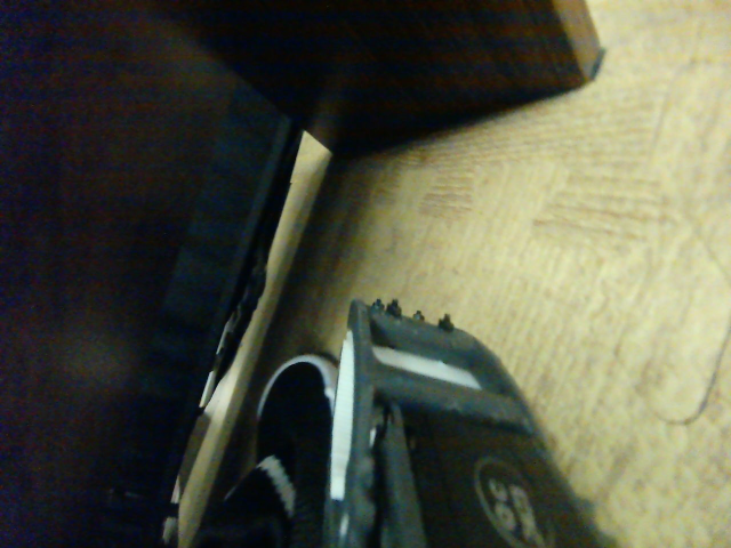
the spot at column 459, row 72 → the spot at column 465, row 34 length (m): 0.014
measured depth of the spot at column 459, row 72 (m): 0.096
the spot at column 465, row 34 depth value (m): 0.083
